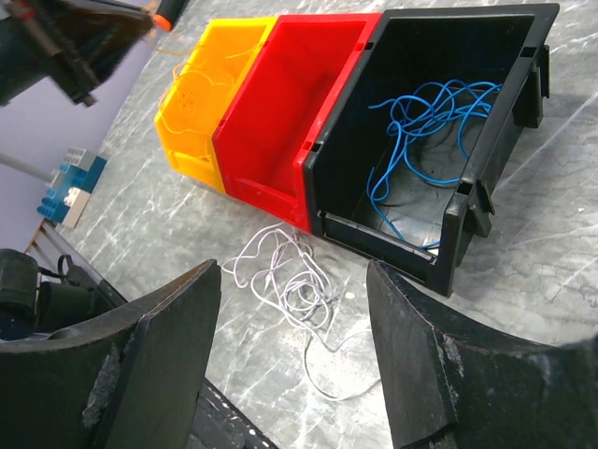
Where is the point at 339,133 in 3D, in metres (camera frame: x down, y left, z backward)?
(-0.067, -0.025, -0.277)

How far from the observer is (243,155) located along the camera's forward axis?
0.370 metres

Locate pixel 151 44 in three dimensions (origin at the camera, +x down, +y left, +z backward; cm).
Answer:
(-34.2, 29.6, -70.0)

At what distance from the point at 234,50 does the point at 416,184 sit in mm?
274

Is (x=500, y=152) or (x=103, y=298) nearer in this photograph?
(x=500, y=152)

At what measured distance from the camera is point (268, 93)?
0.368 m

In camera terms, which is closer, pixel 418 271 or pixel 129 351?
pixel 129 351

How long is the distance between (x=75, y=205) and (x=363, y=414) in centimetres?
57.4

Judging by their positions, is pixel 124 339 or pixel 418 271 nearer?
pixel 124 339

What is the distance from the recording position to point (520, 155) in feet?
0.880

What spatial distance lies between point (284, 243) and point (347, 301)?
0.293 feet

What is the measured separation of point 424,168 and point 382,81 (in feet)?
0.257

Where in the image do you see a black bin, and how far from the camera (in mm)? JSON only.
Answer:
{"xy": [391, 225], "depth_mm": 300}

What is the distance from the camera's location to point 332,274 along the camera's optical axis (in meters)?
0.319

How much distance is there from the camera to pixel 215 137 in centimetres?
34.4

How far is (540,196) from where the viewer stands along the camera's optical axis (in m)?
0.252

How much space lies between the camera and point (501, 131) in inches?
8.09

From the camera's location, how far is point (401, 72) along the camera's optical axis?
0.998 ft
